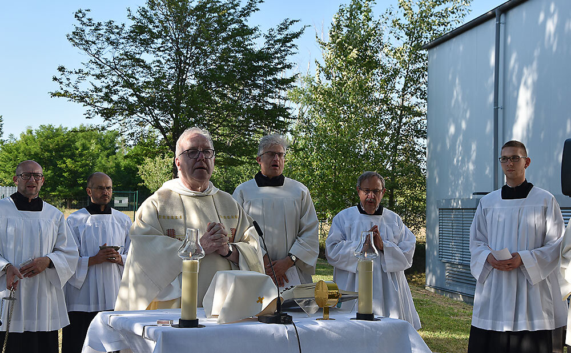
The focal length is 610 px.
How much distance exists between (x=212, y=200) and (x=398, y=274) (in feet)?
8.72

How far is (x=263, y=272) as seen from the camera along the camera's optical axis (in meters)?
4.31

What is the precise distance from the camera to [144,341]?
10.2ft

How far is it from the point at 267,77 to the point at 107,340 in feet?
49.5

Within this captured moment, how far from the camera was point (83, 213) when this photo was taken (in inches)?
283

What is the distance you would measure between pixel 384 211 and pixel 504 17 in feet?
22.4

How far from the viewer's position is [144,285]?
4035 millimetres

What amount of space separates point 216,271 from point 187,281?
1302mm

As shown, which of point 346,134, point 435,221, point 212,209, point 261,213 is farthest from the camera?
point 346,134

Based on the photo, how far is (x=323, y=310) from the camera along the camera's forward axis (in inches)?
132

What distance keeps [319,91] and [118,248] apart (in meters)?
12.4

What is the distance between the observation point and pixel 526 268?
5.76 meters

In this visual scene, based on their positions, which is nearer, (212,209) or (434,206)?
(212,209)

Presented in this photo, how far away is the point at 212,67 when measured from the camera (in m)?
18.0

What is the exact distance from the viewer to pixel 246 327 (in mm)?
2969

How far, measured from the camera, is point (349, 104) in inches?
711

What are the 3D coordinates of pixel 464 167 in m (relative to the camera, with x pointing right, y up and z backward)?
(3.76, 0.20, -12.81)

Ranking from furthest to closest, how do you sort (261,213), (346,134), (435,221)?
(346,134) → (435,221) → (261,213)

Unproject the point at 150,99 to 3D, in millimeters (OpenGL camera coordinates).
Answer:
(-3790, 2155, -17125)

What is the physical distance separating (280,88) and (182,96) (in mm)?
2964

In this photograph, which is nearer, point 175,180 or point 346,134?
point 175,180

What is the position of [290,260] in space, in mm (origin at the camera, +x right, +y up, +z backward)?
(47, -808, -5895)

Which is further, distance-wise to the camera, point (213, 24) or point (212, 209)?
point (213, 24)
